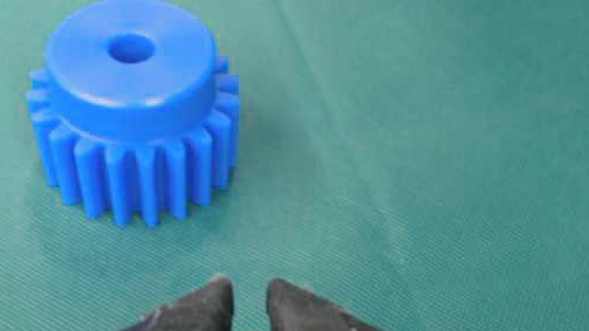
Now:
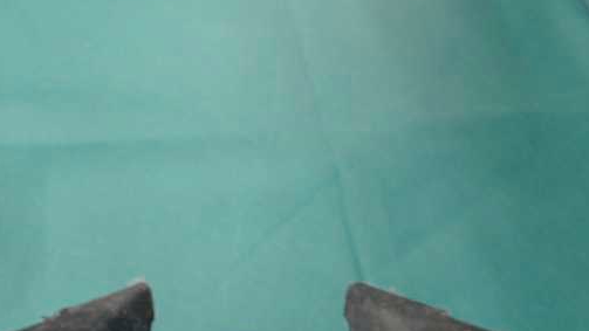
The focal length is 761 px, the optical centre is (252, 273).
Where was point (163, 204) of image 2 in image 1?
out of view
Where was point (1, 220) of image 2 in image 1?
out of view
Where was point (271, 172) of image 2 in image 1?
out of view
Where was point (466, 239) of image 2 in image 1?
out of view
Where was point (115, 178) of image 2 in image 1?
out of view
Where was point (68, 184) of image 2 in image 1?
out of view
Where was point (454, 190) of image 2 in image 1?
out of view
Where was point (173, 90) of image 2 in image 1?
out of view
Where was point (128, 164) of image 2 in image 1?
out of view
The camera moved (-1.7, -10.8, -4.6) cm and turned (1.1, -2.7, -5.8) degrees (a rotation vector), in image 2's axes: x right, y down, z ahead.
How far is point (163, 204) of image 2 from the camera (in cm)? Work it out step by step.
In image 1: out of view, so can't triangulate
Estimated depth ≈ 37.8 cm
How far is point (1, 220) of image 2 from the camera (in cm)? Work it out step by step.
In image 1: out of view, so can't triangulate
Estimated depth ≈ 36.4 cm
